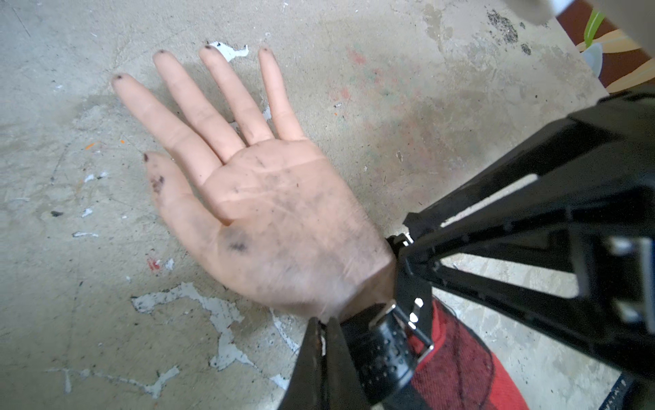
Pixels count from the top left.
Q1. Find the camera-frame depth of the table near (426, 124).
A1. About 9.1 inches.

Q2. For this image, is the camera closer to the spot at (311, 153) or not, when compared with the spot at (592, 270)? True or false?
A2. False.

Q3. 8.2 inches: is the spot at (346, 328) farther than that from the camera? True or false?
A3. False.

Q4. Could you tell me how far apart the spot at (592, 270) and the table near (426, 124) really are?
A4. About 7.3 inches.

